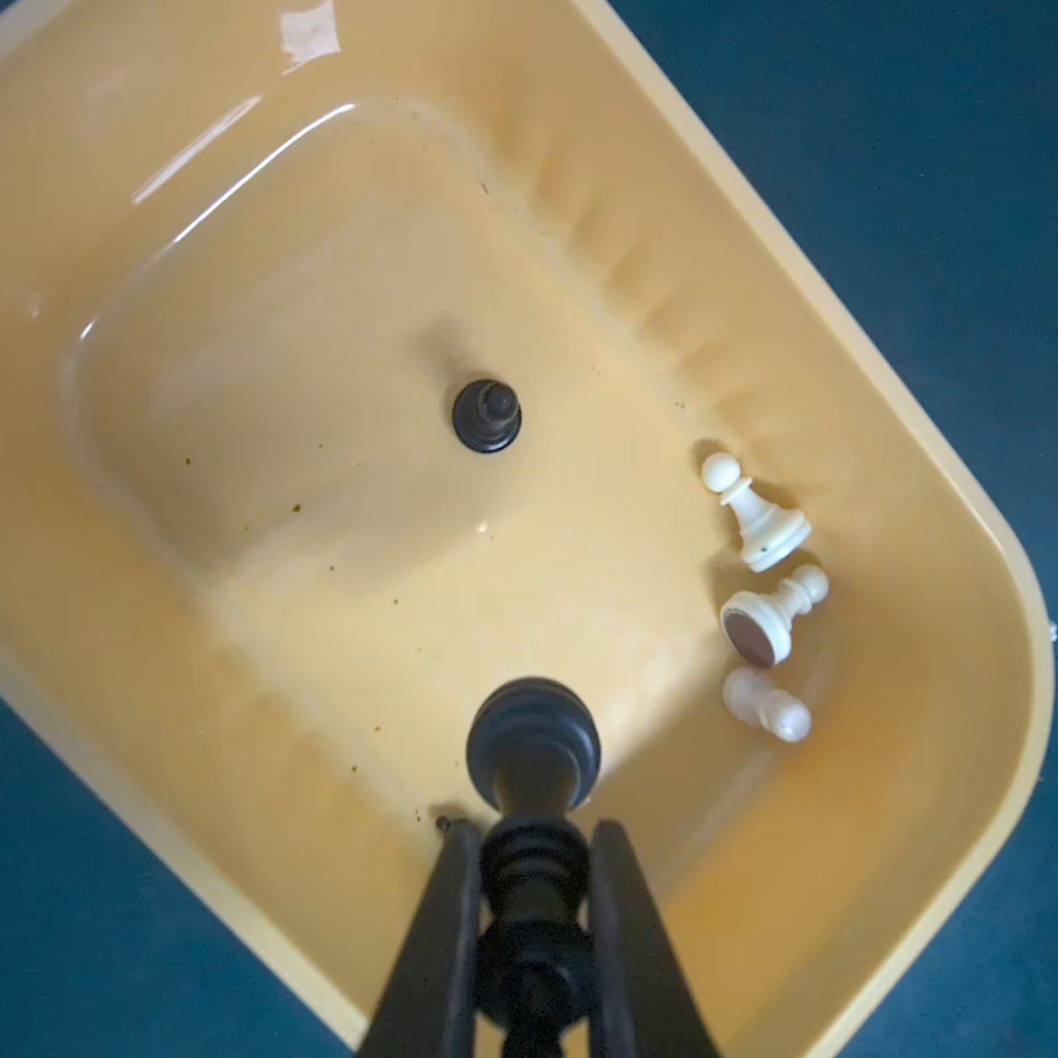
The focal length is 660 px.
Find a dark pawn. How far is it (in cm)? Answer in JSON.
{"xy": [488, 417], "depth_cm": 18.0}
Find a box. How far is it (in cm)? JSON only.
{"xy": [310, 238], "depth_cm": 17.8}
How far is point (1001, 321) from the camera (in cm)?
21.6
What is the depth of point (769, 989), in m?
0.15
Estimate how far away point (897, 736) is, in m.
0.17
